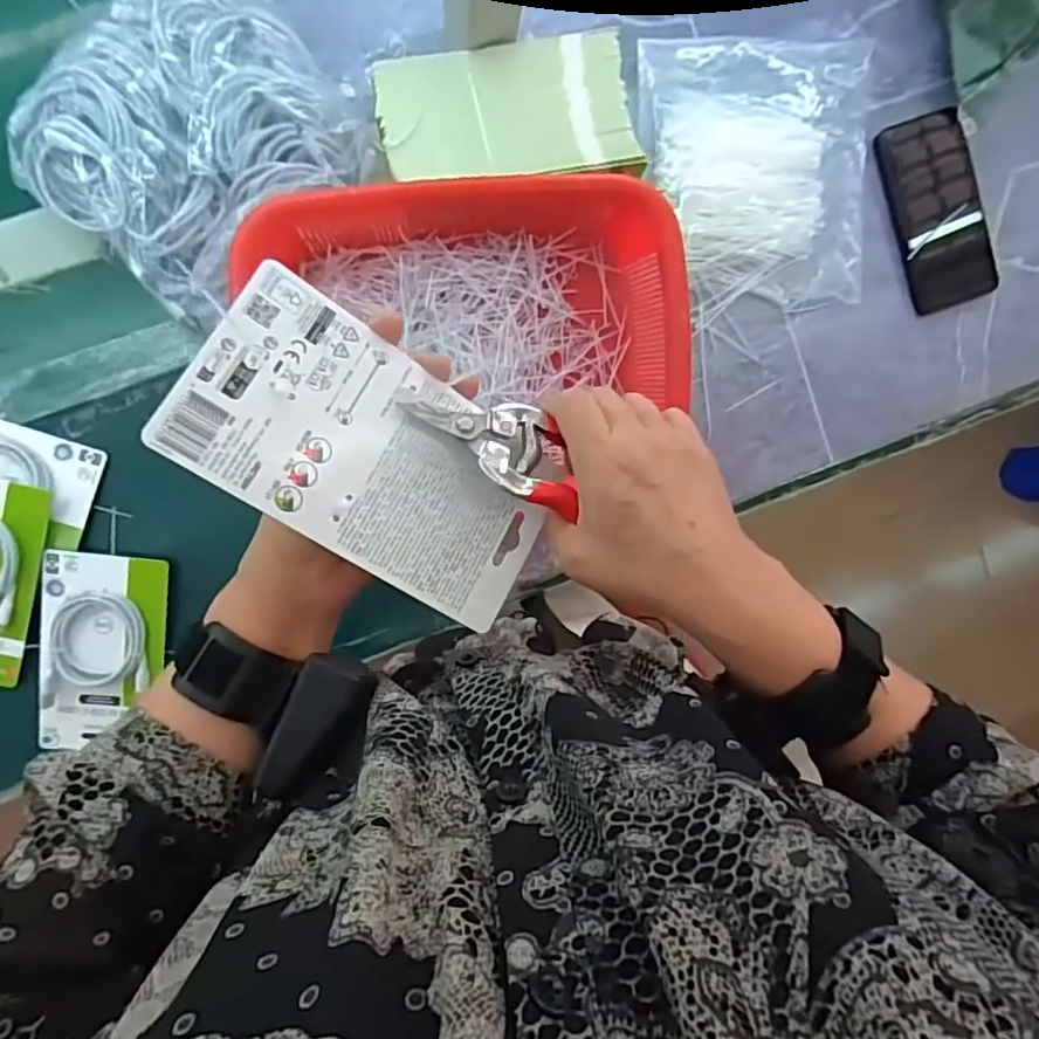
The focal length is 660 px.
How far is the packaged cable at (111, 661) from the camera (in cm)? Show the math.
Edges: (91, 552), (82, 745)
True size ~ 16.7 cm
Size in the image = sqrt((91 - 82)**2 + (745 - 552)**2) = 193 px
Depth = focal length * true size / size in the image = 660 * 16.7 / 193 = 57.1 cm
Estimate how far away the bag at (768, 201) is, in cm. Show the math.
Edges: (703, 38), (703, 330)
True size ~ 25.8 cm
Size in the image = 330 - 38 = 292 px
Depth = focal length * true size / size in the image = 660 * 25.8 / 292 = 58.3 cm
